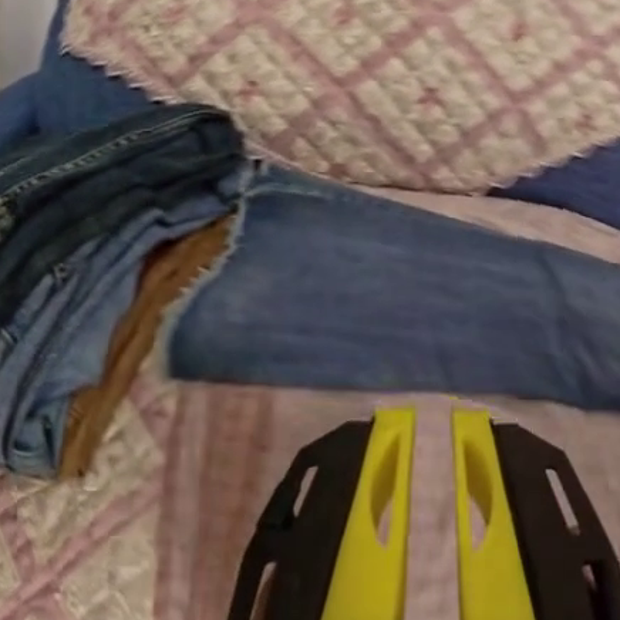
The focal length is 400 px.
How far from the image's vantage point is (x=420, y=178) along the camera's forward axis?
28.78 inches

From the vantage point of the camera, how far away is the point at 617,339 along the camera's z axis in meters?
0.475

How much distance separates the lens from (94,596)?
28.5cm

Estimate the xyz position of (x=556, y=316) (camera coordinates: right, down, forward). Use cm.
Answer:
(35.1, -0.4, 50.8)

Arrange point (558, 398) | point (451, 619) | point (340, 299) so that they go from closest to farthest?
1. point (451, 619)
2. point (558, 398)
3. point (340, 299)

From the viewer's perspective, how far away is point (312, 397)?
0.422m

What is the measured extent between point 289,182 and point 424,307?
0.304 m

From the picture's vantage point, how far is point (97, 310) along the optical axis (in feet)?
1.507

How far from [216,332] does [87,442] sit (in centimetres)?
19.2

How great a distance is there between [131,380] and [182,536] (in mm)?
209

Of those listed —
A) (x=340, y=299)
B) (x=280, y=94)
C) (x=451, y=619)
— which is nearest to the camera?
(x=451, y=619)

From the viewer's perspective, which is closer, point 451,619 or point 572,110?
point 451,619

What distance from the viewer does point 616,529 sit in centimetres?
27.1

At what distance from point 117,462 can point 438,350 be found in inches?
15.12

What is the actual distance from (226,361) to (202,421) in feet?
0.232

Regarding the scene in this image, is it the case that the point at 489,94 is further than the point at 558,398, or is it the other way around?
the point at 489,94

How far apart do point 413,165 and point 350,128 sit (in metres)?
0.131

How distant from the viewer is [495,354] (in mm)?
455

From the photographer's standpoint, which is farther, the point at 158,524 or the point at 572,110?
the point at 572,110

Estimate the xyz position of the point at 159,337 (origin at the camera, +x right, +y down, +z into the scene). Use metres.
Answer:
(-0.194, 0.028, 0.515)

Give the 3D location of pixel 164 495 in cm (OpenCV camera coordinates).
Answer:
(-15.1, 16.7, 35.9)

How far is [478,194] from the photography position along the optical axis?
2.393ft

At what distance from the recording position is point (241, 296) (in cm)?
52.2
